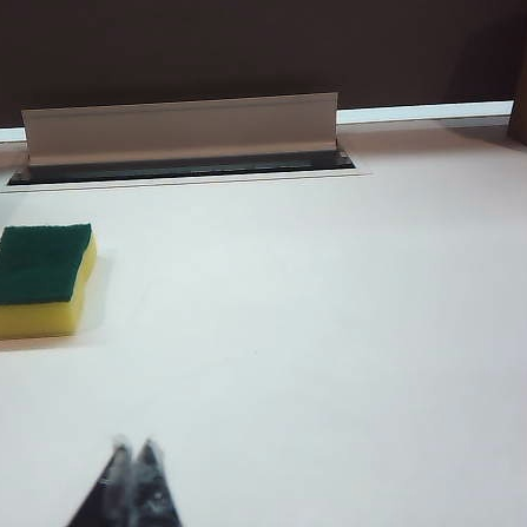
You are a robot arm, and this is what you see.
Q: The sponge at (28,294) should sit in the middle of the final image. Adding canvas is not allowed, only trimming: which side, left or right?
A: Right
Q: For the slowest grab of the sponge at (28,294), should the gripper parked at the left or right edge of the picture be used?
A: Right
